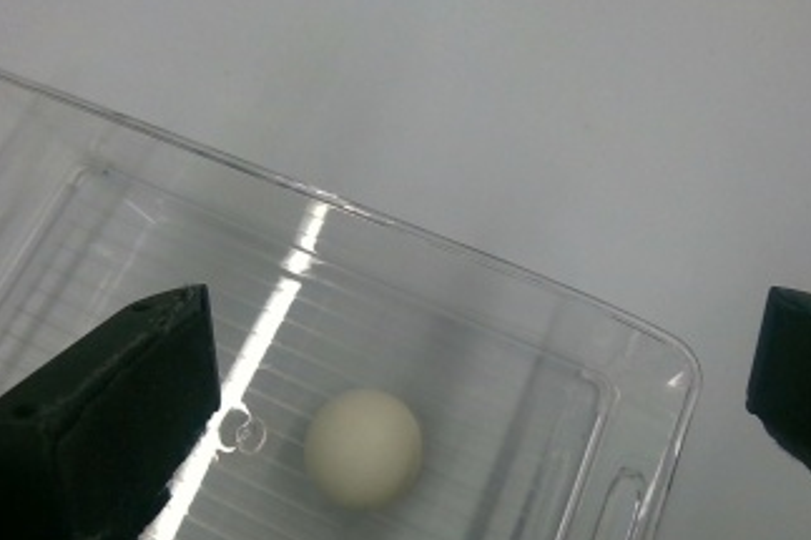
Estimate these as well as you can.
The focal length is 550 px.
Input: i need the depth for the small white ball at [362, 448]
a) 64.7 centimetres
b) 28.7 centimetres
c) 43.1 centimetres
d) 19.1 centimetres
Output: d
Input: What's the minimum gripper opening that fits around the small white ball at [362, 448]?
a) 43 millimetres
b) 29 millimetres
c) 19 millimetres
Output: a
